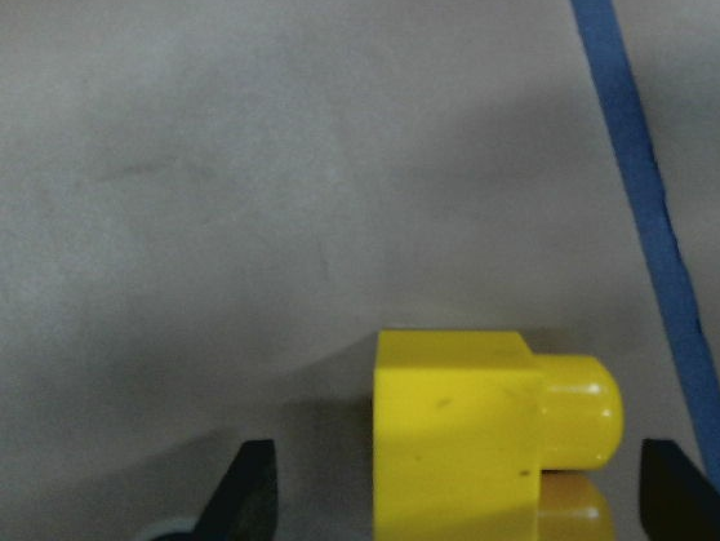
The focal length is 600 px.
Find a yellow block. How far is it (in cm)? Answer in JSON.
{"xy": [472, 439], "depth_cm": 13.2}
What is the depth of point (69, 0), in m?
0.152
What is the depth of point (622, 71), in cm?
15.6
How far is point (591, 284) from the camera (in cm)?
16.3
